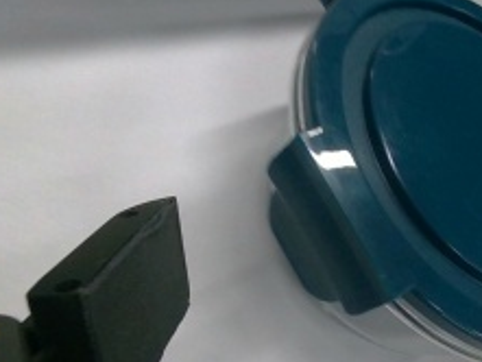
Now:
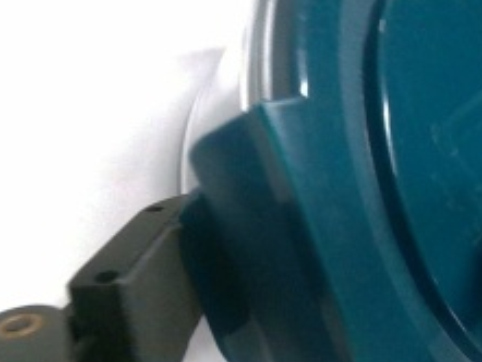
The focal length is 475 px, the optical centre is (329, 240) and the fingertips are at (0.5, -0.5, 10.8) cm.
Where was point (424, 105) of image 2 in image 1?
[411, 118]
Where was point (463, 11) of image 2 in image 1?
[449, 48]
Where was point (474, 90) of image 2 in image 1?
[458, 100]
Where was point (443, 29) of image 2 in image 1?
[432, 64]
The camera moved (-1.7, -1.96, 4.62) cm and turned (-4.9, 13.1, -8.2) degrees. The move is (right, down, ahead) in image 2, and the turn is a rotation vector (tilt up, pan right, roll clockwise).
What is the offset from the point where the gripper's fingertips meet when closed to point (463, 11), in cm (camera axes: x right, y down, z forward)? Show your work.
Match in image 1: (449, 48)
Lens distortion: small
With the camera's turn undone = (449, 48) rotated by (4.9, -13.1, 8.2) degrees = (369, 19)
Disparity in x = 369 - 463 = -94 px
Pixels from centre = 369 - 329 = 40 px
Depth = (focal length × move right - pixels from centre × move ahead) / disparity = (475 × (-1.7) - 40 × 4.62) / (-94) = (-807.5 - 184.8) / (-94) = -992.3 / (-94) = 10.6 cm
Right of the camera = (x - centre x) × depth / focal length = (463 - 329) × 10.6 / 475 = 3.0 cm
Down from the camera = (y - centre y) × depth / focal length = (11 - 240) × 10.6 / 475 = -5.1 cm
From the fingertips = (right, down, depth) - fingertips = (3.0, -5.1, 10.6) - (0.5, -0.5, 10.8) = (2.5, -4.6, -0.2) cm
Between the fingers? no
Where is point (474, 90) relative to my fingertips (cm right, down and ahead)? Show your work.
Match in image 1: (458, 100)
Lens distortion: small
With the camera's turn undone = (458, 100) rotated by (4.9, -13.1, 8.2) degrees = (370, 73)
Disparity in x = 370 - 474 = -104 px
Pixels from centre = 370 - 329 = 41 px
Depth = (focal length × move right - pixels from centre × move ahead) / disparity = (475 × (-1.7) - 41 × 4.62) / (-104) = (-807.5 - 189.42) / (-104) = -996.92 / (-104) = 9.6 cm
Right of the camera = (x - centre x) × depth / focal length = (474 - 329) × 9.6 / 475 = 2.9 cm
Down from the camera = (y - centre y) × depth / focal length = (90 - 240) × 9.6 / 475 = -3.0 cm
From the fingertips = (right, down, depth) - fingertips = (2.9, -3.0, 9.6) - (0.5, -0.5, 10.8) = (2.4, -2.5, -1.2) cm
Between the fingers? no
